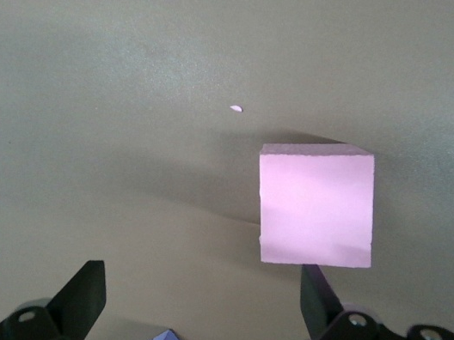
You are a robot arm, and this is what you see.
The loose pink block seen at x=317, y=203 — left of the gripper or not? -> no
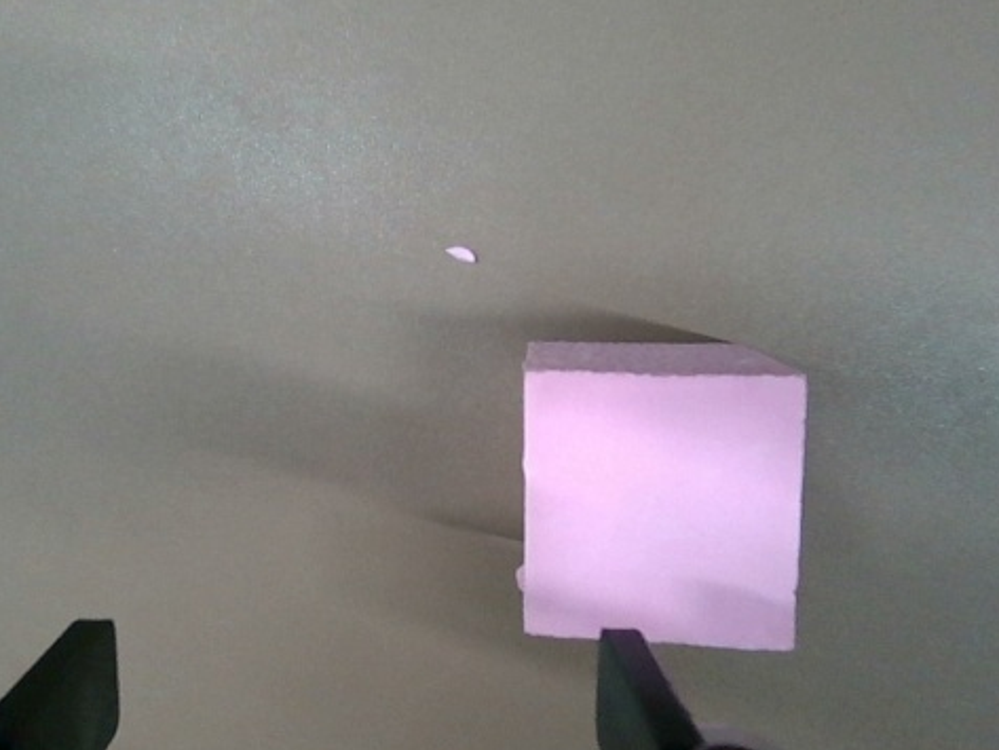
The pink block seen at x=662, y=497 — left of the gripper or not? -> no
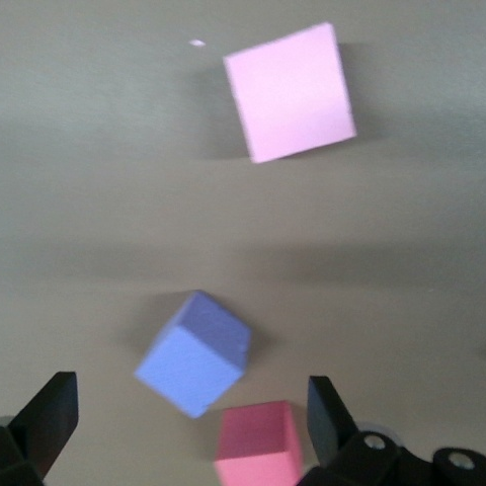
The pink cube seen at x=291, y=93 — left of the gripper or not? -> no
